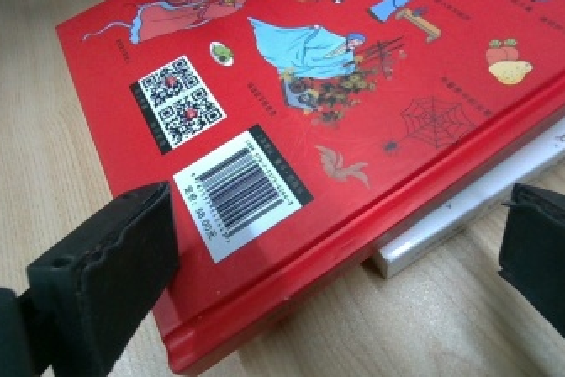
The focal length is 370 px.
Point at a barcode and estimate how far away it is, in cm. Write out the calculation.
Pixel: (241, 191)
Opposite edges: (194, 220), (283, 161)
Apparent size = sqrt((283 - 194)^2 + (220 - 161)^2) = 107 px
Actual size ≈ 2.9 cm
Distance = focal length * actual size / apparent size = 370 * 2.9 / 107 = 10.0 cm
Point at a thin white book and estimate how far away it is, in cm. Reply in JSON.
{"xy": [530, 162], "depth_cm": 12.0}
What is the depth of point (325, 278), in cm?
10.1
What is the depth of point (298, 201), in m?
0.107
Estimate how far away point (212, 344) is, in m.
0.081
